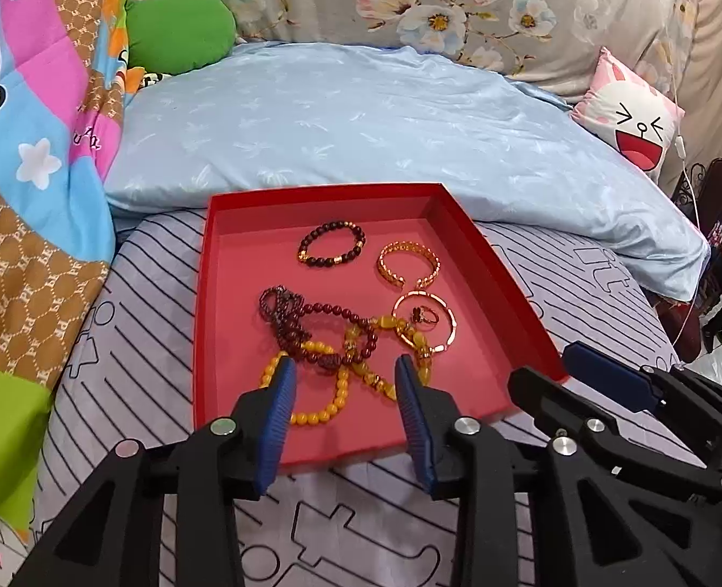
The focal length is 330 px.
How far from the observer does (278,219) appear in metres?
0.314

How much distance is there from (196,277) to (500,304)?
0.267m

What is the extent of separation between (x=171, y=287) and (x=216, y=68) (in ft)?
2.217

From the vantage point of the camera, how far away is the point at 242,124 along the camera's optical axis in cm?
40.0

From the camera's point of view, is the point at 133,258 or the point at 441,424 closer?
the point at 441,424

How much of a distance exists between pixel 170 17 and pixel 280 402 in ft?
3.095

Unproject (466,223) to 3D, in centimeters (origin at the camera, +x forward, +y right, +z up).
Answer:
(30.1, 10.1, 6.6)

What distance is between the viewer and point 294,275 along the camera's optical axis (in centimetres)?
28.9

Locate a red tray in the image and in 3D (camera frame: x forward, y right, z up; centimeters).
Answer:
(517, 299), at (24.5, 12.5, -0.6)

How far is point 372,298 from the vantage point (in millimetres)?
284

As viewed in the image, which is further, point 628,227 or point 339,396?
point 628,227

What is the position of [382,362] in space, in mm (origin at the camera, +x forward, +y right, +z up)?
(244, 16, -51)

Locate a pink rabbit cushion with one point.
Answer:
(630,115)

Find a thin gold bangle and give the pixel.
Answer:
(425,320)

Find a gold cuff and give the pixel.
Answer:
(409, 265)

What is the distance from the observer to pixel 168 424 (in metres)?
0.187

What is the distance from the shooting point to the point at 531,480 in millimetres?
67

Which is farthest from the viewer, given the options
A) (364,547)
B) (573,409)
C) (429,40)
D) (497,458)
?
(429,40)

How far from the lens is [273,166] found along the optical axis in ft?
1.095

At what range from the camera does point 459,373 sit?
0.244 meters

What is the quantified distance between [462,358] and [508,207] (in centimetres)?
21.1

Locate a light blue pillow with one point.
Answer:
(371, 131)

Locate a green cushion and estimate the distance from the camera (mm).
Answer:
(179, 31), 538 mm
